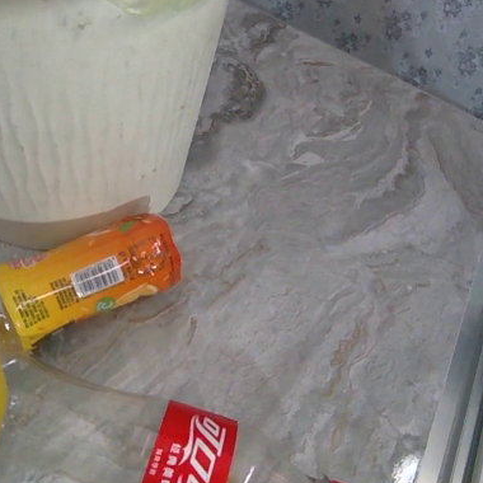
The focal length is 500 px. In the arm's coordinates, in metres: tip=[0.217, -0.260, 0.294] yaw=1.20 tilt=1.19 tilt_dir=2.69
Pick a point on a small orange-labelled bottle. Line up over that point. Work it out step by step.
Small orange-labelled bottle: pixel (87, 280)
Spot straight below the gripper: below the image
Error right in the image ≈ -0.074 m
Error up in the image ≈ 0.148 m
Image right, in the arm's axes = (cos(yaw), sin(yaw)) = (cos(1.20), sin(1.20)) = (0.362, 0.932)
Image up, in the arm's axes = (-sin(yaw), cos(yaw)) = (-0.932, 0.362)
Move = error right × image right + error up × image up = -0.074 × (0.362, 0.932) + 0.148 × (-0.932, 0.362) = (-0.165, -0.015) m
New position = tip + move = (0.217, -0.260) + (-0.165, -0.015) = (0.052, -0.275) m
Distance to move = √((-0.165)² + (-0.015)²) = 0.166 m
Lined up to begin with (within 0.02 m)? 0.166 ≥ 0.02, so no
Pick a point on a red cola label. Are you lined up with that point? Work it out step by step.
Red cola label: pixel (192, 451)
Spot straight below the gripper: below the image
Error right in the image ≈ 0.006 m
Error up in the image ≈ 0.043 m
Image right, in the arm's axes = (cos(yaw), sin(yaw)) = (cos(1.20), sin(1.20)) = (0.362, 0.932)
Image up, in the arm's axes = (-sin(yaw), cos(yaw)) = (-0.932, 0.362)
Move = error right × image right + error up × image up = 0.006 × (0.362, 0.932) + 0.043 × (-0.932, 0.362) = (-0.038, 0.021) m
New position = tip + move = (0.217, -0.260) + (-0.038, 0.021) = (0.179, -0.239) m
Distance to move = √((-0.038)² + 0.021²) = 0.043 m
Lined up (within 0.02 m)? 0.043 ≥ 0.02, so no
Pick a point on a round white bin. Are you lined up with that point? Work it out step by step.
Round white bin: pixel (36, 115)
Spot straight below the gripper: below the image
Error right in the image ≈ -0.104 m
Error up in the image ≈ 0.184 m
Image right, in the arm's axes = (cos(yaw), sin(yaw)) = (cos(1.20), sin(1.20)) = (0.362, 0.932)
Image up, in the arm's axes = (-sin(yaw), cos(yaw)) = (-0.932, 0.362)
Move = error right × image right + error up × image up = -0.104 × (0.362, 0.932) + 0.184 × (-0.932, 0.362) = (-0.209, -0.030) m
New position = tip + move = (0.217, -0.260) + (-0.209, -0.030) = (0.008, -0.290) m
Distance to move = √((-0.209)² + (-0.030)²) = 0.211 m
Lined up (within 0.02 m)? 0.211 ≥ 0.02, so no
